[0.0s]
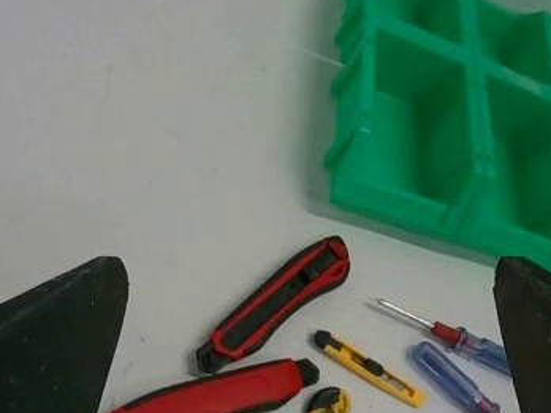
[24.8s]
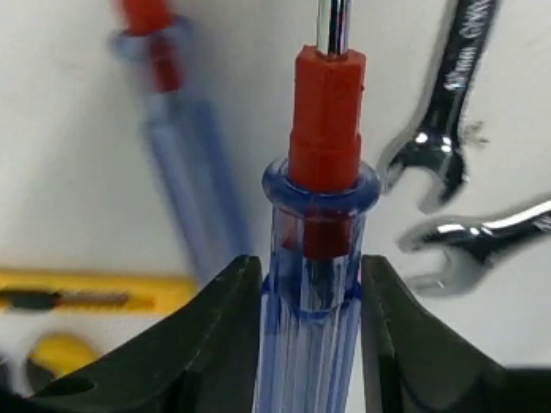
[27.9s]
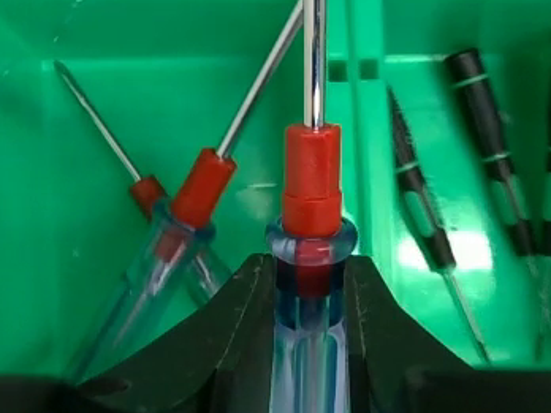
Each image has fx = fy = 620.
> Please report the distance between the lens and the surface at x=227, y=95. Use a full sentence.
The distance between the lens and the surface at x=227, y=95 is 262 mm.
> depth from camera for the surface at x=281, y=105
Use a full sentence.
Seen from the camera, the surface at x=281, y=105 lies at a depth of 262 mm.
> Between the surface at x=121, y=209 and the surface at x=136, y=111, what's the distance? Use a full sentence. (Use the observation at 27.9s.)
The direct distance between the surface at x=121, y=209 and the surface at x=136, y=111 works out to 40 mm.
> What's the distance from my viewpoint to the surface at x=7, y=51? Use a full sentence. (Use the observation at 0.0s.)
In camera coordinates, the surface at x=7, y=51 has a depth of 494 mm.
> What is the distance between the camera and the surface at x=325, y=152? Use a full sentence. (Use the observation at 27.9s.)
The surface at x=325, y=152 lies at roughly 131 mm from the camera.
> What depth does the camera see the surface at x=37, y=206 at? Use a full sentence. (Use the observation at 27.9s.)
The surface at x=37, y=206 lies at roughly 238 mm from the camera.
